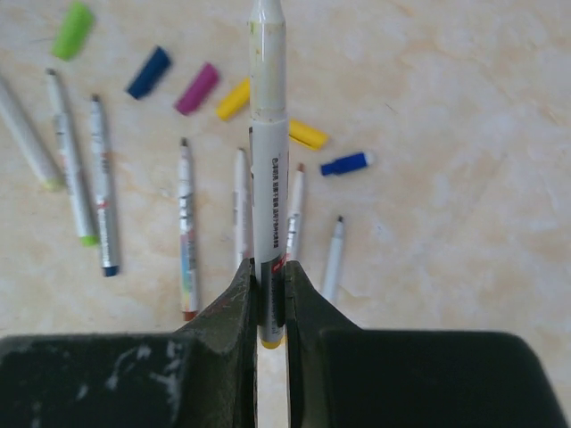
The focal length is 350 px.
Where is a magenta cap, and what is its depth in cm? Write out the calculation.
Position in the image: (196, 89)
Edges: (181, 114), (215, 67)
Apparent span = sqrt((215 - 181)**2 + (114 - 67)**2) = 58 px
Physical span ~ 4.2 cm
Depth = focal length * physical span / apparent span = 350 * 4.2 / 58 = 25.3 cm
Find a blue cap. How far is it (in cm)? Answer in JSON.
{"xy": [344, 165], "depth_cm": 25.6}
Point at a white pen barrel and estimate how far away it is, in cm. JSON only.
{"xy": [268, 134], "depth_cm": 8.4}
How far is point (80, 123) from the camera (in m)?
0.26
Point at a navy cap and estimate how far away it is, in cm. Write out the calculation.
Position in the image: (148, 73)
Edges: (133, 97), (166, 52)
Apparent span = sqrt((166 - 133)**2 + (97 - 52)**2) = 56 px
Physical span ~ 4.1 cm
Depth = focal length * physical span / apparent span = 350 * 4.1 / 56 = 25.6 cm
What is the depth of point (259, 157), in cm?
8.8
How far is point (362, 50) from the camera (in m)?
0.27
